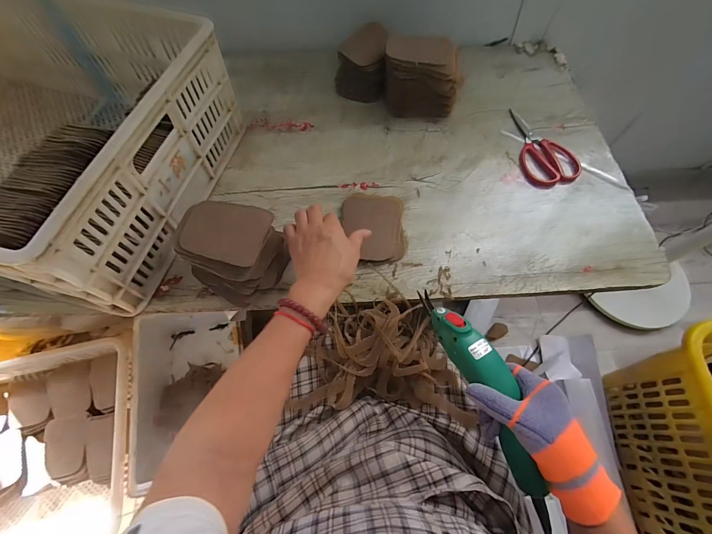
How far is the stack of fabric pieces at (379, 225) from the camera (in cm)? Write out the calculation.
Edge pixels: (373, 194), (373, 262)
Real span: about 11.2 cm
Apparent span = 262 - 194 = 68 px
Focal length: about 320 px
Depth = focal length * real span / apparent span = 320 * 11.2 / 68 = 52.7 cm
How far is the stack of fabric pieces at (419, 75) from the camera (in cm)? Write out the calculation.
Edge pixels: (424, 36), (424, 117)
Real span: about 15.6 cm
Apparent span = 117 - 36 = 81 px
Depth = focal length * real span / apparent span = 320 * 15.6 / 81 = 61.6 cm
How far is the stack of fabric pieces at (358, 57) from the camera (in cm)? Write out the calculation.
Edge pixels: (370, 22), (364, 103)
Real span: about 16.2 cm
Apparent span = sqrt((370 - 364)^2 + (103 - 22)^2) = 81 px
Depth = focal length * real span / apparent span = 320 * 16.2 / 81 = 64.0 cm
